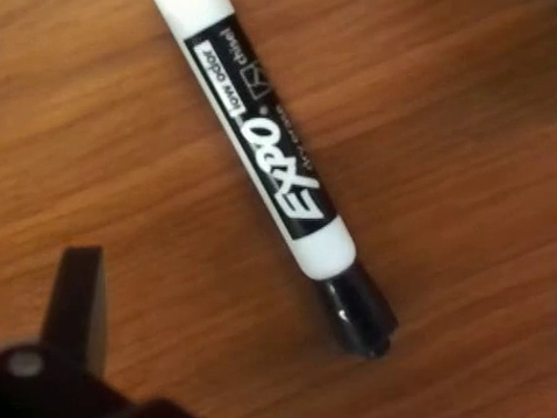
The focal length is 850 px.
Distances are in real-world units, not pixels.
[INFO] measured distance pixel (211, 306) to pixel (162, 76): 7.1 cm
[INFO] sensor-to-pixel (162, 76) distance: 24.4 cm
[INFO] pixel (375, 11) distance from lens: 24.0 cm
[INFO] camera depth of pixel (211, 306): 26.0 cm
[INFO] viewer distance to pixel (341, 190): 25.2 cm
